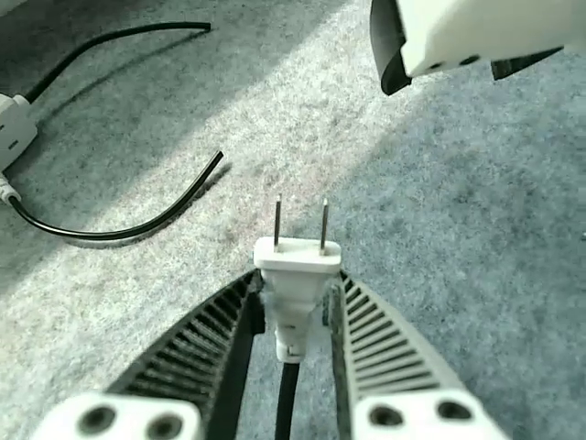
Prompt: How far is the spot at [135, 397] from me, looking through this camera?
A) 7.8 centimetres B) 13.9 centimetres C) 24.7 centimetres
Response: A

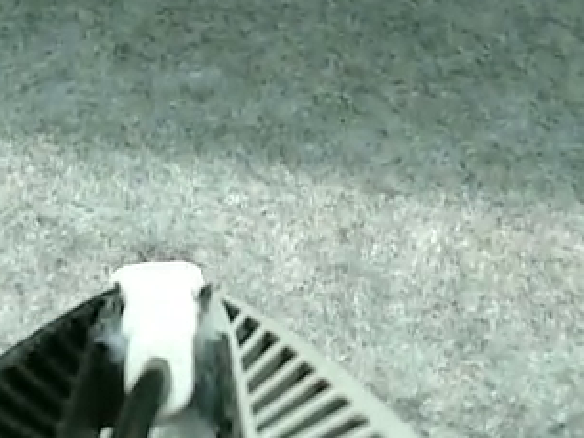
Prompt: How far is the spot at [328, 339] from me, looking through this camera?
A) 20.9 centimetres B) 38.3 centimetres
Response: A

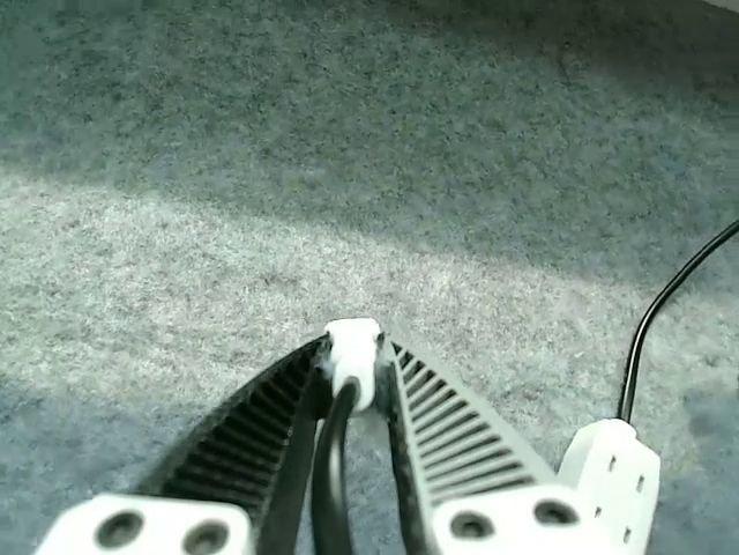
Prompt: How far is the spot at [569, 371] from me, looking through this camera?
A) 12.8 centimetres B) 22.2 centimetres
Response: B

